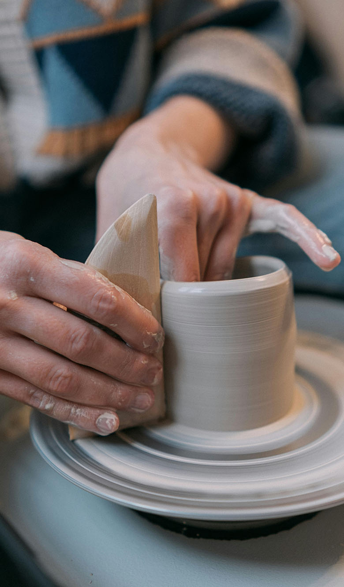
Need depth of the clay cylinder from the camera. Measure in centimeters. Roughly is fine.
Answer:
Somewhere near 35 cm.
Work out how far the clay cylinder at <230, 348> is from the triangular wooden tool at <134, 278>. Measure in centimeters. Roughly is fine.
Answer:
Roughly 6 cm.
Range to the triangular wooden tool (centimeters)? Roughly is fine.
Answer:
Around 35 cm.
What depth does the camera see the surface at <50, 271> at (centimeters)? Roughly is fine.
Answer:
33 cm, roughly.
From the surface at <50, 271>, how far is the surface at <31, 325> (centimeters)? Roughly is fine.
Answer:
3 cm
How far back from the lens is the surface at <31, 325> (centimeters)? Roughly is fine.
Answer:
Estimated at 34 cm.
